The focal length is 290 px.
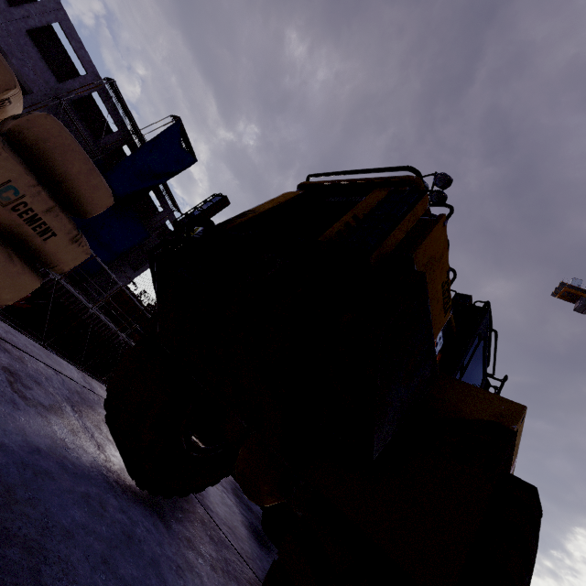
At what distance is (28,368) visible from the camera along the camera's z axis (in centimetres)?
316

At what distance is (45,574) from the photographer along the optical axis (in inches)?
53.9

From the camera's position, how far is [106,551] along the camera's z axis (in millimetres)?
1825

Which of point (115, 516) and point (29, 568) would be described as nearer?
point (29, 568)

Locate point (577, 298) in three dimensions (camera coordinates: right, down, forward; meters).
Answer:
(43.51, 0.77, 44.84)

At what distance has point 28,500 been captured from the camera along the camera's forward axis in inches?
65.2

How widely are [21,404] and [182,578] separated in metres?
1.91

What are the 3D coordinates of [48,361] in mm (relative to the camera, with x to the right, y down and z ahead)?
(-3190, 889, 3816)

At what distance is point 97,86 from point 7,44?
187 inches

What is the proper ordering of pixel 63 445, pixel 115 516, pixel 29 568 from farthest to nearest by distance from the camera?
1. pixel 63 445
2. pixel 115 516
3. pixel 29 568

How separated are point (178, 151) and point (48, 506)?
30912 millimetres

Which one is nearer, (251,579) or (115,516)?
(115,516)

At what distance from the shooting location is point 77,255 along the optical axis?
115cm

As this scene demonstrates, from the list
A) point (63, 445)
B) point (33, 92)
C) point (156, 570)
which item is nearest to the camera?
point (156, 570)

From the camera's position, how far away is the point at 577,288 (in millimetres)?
44281

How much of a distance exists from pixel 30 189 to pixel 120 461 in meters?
3.17

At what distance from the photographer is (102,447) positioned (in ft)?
9.93

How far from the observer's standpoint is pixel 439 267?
185cm

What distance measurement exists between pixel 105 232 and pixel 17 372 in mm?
27488

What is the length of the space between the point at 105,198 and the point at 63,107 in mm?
28550

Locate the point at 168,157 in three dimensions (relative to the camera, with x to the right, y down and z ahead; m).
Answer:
(-11.47, -12.48, 26.89)

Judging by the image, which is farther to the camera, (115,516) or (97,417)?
(97,417)

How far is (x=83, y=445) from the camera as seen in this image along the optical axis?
108 inches
